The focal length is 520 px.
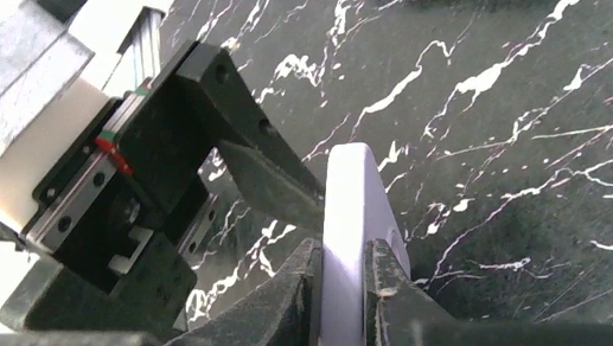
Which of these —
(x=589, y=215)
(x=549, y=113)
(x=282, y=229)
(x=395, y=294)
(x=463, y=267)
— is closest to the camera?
(x=395, y=294)

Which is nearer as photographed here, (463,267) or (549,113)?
(549,113)

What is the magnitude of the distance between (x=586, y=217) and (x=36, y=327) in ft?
0.69

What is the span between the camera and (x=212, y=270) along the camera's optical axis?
18.18 inches

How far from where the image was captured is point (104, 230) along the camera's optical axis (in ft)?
0.71

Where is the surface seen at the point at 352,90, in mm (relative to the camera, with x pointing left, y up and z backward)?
(-33, 57, -356)

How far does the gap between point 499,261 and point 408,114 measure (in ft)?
0.36

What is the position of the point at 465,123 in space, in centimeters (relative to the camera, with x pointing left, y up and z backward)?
(-8.7, 2.7, -27.4)

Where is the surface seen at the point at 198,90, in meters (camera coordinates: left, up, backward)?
(0.043, 0.033, -0.216)

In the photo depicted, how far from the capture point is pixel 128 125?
200 mm

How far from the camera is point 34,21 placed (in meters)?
0.15

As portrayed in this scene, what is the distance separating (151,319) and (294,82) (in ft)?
0.81

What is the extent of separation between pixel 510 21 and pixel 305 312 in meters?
0.22

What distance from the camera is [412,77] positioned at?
0.31m

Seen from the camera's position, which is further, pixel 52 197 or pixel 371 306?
pixel 52 197

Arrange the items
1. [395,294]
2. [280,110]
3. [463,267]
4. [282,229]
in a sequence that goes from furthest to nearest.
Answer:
[280,110], [282,229], [463,267], [395,294]

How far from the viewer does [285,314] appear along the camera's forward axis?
8.7 cm

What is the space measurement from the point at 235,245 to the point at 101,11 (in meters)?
0.43

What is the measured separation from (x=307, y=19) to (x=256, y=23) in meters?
0.08

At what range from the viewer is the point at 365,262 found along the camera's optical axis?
13.3cm

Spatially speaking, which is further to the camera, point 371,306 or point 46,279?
point 46,279

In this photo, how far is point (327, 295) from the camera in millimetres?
133

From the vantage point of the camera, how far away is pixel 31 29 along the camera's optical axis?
149mm
